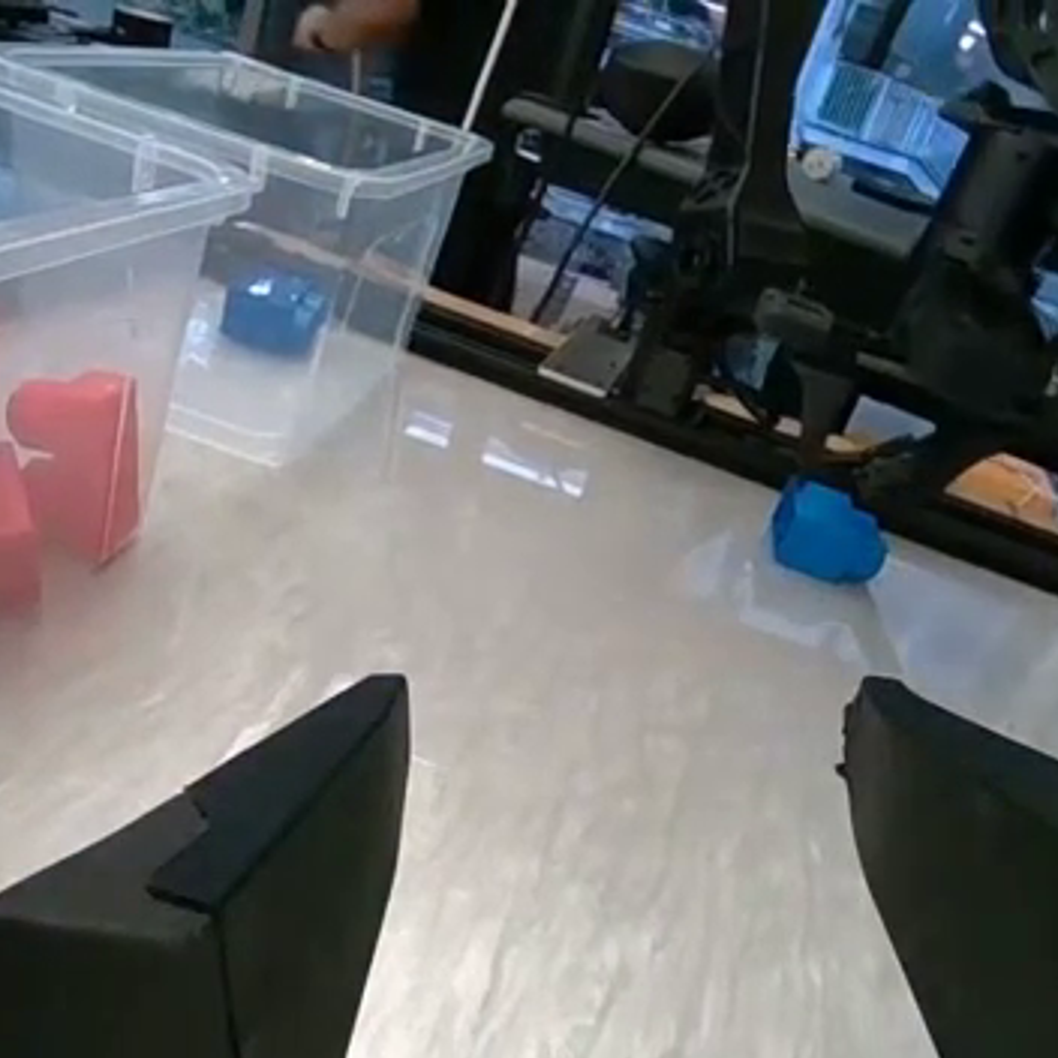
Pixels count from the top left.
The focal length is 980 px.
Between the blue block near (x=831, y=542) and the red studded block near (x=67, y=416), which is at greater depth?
the blue block
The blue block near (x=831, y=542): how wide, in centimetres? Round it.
7 cm
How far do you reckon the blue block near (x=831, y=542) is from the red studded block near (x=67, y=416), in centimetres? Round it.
39 cm
